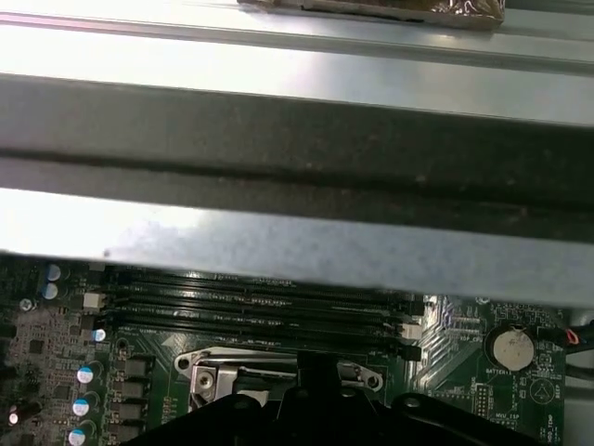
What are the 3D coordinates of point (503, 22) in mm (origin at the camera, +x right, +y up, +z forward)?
(129, 126, 225)

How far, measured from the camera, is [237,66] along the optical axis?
22.3 centimetres

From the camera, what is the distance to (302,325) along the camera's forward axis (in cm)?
18.2

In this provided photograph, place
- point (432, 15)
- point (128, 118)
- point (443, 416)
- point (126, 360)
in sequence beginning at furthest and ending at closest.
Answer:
1. point (432, 15)
2. point (126, 360)
3. point (443, 416)
4. point (128, 118)

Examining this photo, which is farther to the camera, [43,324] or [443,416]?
[43,324]

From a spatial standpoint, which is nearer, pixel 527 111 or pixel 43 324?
pixel 43 324

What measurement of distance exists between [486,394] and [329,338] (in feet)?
0.27

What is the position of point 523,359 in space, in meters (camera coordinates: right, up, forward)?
(0.111, -0.064, 0.177)

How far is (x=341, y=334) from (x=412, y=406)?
0.08 m

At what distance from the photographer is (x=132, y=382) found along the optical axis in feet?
0.57

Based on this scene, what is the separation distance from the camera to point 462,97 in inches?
8.73

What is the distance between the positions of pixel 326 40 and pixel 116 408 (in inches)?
9.18

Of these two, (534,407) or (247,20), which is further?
(247,20)

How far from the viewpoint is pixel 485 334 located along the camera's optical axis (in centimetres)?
18.3

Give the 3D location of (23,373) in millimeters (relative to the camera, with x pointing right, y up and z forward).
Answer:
(-135, -73, 181)

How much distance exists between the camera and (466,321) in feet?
0.60

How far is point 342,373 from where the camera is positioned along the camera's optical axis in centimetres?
17.7

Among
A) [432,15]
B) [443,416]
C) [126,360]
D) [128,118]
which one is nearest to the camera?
[128,118]

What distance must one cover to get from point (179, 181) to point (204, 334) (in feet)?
0.52

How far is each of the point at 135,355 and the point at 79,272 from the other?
0.05 metres

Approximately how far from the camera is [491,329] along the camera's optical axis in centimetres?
18.3

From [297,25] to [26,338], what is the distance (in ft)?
0.75

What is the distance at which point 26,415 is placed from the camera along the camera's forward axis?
17.4 centimetres
